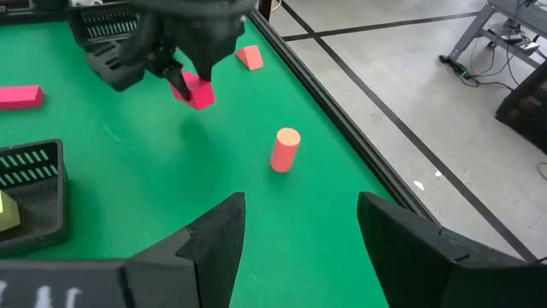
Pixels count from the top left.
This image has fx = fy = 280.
After a horizontal mirror of the image, is the pink-red bar block seen at (20, 97) found to the left or right of the red block seen at (200, 86)?
right
To switch this shot from landscape to portrait, suppose you rotate it a quarter turn to the right, clockwise. Would the red block seen at (200, 86) then sit above or below the cylinder seen at (287, 138)?
above
Which direction, as seen by the camera, would carry the pink-red bar block seen at (20, 97) away from the cylinder seen at (287, 138) rather than toward it: right or left?
left
With image rows numbered from the top starting at zero, is the row number of the red block seen at (200, 86) larger than that of the cylinder seen at (287, 138)?
no
If objects were handed over in order from the top of the image to the bottom, which of the cylinder seen at (287, 138) or the red block seen at (200, 86) would be handed over first?
the red block
